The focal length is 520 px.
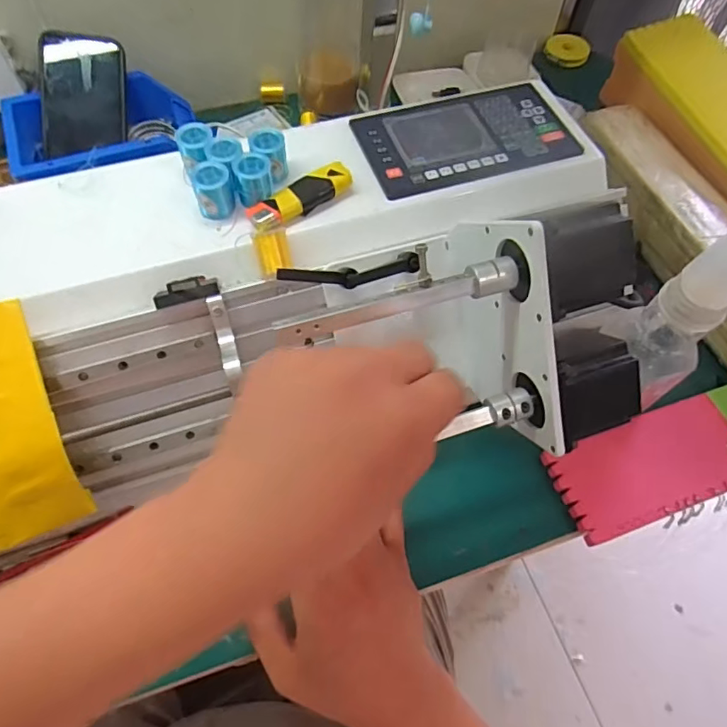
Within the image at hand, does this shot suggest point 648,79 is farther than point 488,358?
Yes

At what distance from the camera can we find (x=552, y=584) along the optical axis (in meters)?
1.013

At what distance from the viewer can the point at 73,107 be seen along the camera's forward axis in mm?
512

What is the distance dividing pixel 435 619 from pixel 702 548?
29.21 inches

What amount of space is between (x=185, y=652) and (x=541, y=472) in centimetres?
31.0

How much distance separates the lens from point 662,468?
41.6 centimetres

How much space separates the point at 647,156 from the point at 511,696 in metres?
0.895

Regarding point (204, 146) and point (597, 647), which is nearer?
point (204, 146)

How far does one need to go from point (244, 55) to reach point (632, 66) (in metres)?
0.434

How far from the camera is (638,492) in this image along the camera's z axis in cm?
40.9

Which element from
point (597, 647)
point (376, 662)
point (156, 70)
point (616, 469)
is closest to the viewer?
point (376, 662)

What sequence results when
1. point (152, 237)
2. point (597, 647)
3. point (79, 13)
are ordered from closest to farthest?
1. point (152, 237)
2. point (79, 13)
3. point (597, 647)

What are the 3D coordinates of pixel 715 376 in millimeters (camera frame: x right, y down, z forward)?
(314, 12, 469)

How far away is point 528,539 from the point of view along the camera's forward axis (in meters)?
0.403

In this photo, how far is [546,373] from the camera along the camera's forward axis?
11.68 inches

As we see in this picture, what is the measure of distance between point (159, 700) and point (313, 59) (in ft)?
2.257

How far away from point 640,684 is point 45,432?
105.3 cm

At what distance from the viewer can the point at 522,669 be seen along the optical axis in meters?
0.949

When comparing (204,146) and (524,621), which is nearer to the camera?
(204,146)

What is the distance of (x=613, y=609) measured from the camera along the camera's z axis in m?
0.982

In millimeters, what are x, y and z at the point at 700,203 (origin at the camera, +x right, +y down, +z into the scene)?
(303, -144, 472)

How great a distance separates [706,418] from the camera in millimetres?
438

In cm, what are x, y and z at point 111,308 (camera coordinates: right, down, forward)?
(-16.5, -3.6, 34.3)
